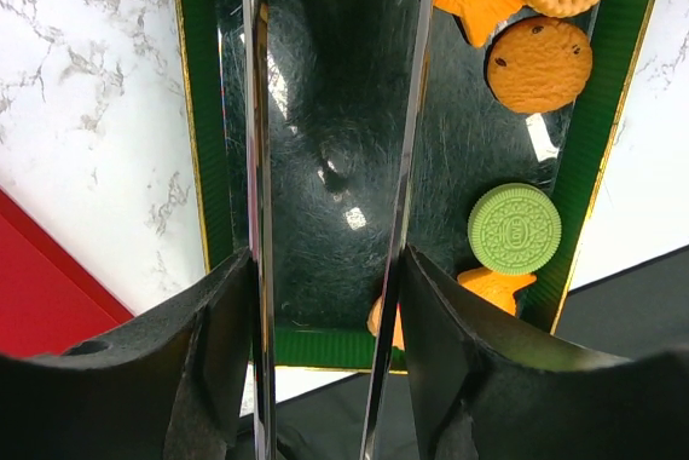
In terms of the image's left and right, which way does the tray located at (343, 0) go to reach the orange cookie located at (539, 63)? right
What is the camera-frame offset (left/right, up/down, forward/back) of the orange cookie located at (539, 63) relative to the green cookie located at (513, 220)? right 0.1 centimeters, up 6.8 centimeters and back 2.8 centimeters
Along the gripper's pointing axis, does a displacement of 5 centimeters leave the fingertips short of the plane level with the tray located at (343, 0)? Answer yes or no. yes
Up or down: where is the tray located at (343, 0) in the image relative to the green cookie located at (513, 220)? up
